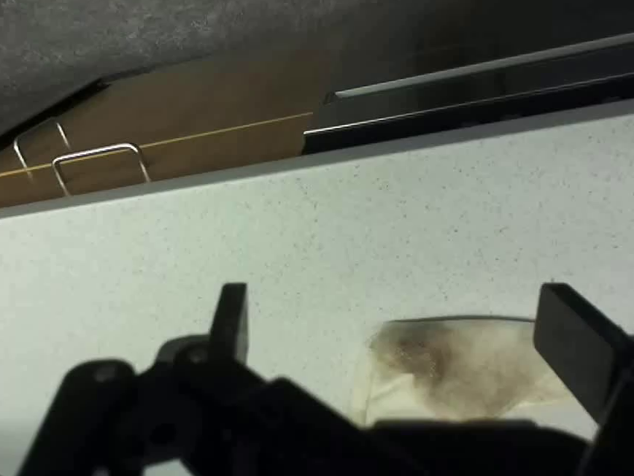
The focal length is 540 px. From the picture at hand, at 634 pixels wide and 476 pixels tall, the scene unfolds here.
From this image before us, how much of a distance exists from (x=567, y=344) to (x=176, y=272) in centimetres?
37.6

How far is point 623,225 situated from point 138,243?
14.87 inches

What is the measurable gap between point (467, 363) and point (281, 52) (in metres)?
0.700

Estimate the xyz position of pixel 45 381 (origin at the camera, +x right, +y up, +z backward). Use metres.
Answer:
(-0.299, -0.158, -0.575)

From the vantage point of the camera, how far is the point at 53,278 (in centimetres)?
49.4

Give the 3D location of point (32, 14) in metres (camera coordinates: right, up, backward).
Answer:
(-0.685, 0.537, -1.246)

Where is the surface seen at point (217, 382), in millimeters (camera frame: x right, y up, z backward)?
(-20, -29, -105)

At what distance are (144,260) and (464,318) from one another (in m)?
0.279

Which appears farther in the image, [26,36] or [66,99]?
[26,36]

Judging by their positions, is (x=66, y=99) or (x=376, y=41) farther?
(x=66, y=99)

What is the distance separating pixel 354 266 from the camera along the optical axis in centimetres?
44.1

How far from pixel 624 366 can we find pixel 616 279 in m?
0.335

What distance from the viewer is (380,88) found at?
1.711ft

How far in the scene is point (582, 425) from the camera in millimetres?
503

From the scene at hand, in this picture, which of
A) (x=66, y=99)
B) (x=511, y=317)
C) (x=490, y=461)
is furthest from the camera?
(x=66, y=99)

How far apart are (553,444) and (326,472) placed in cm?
4.2

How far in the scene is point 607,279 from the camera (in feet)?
1.375

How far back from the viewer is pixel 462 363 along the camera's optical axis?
1.423 feet

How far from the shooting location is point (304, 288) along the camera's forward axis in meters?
0.461

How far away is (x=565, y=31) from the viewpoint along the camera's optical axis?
1.722 ft

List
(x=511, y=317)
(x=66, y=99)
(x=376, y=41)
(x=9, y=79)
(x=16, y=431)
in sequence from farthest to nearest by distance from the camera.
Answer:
(x=9, y=79)
(x=66, y=99)
(x=376, y=41)
(x=16, y=431)
(x=511, y=317)

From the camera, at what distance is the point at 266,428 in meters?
0.087

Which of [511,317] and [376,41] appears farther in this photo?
[376,41]
